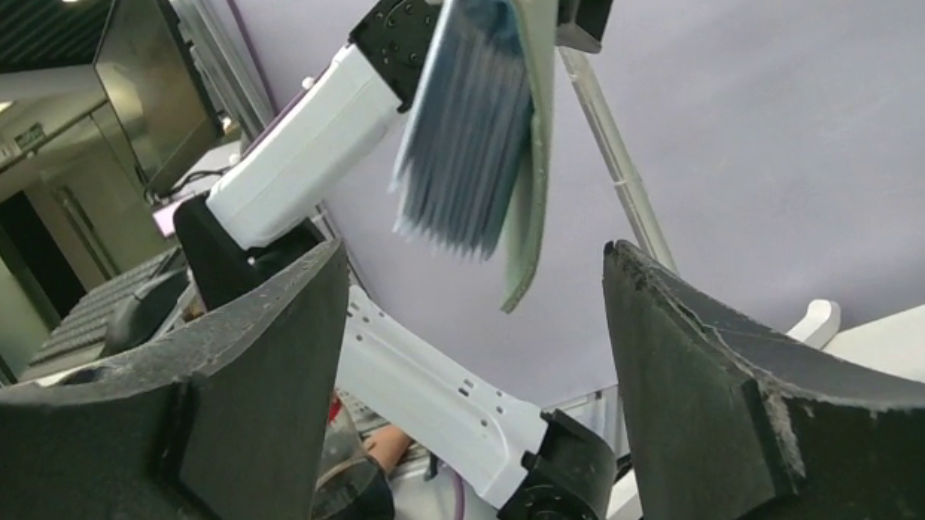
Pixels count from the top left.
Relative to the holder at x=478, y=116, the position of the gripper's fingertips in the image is lower.
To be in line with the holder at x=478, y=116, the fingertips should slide 0.1 cm to the right.
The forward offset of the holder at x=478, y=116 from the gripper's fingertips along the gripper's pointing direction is 1.5 cm.
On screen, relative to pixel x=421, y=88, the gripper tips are lower.
